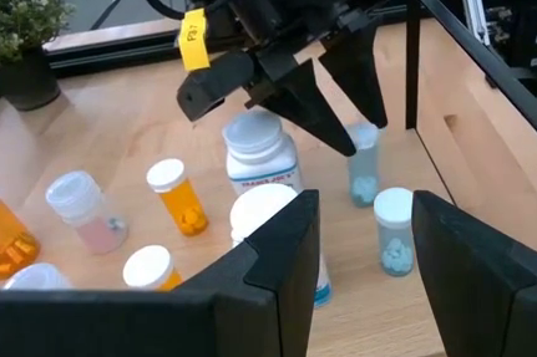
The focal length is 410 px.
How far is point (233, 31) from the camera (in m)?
0.246
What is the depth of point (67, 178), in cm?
28.9
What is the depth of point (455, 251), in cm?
7.7
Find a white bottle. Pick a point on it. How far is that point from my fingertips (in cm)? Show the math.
Where the fingertips would meet: at (364, 213), depth ≈ 11.0 cm
White bottle: at (262, 147), depth ≈ 26.5 cm
Ahead = object depth - fingertip depth = 26.5 - 11.0 = 15.5 cm
Right of the fingertips ≈ -5.2 cm
Down from the fingertips ≈ -1.6 cm
Distance = √(ahead² + right² + down²) = √(15.5² + (-5.2)² + (-1.6)²) = 16.4 cm
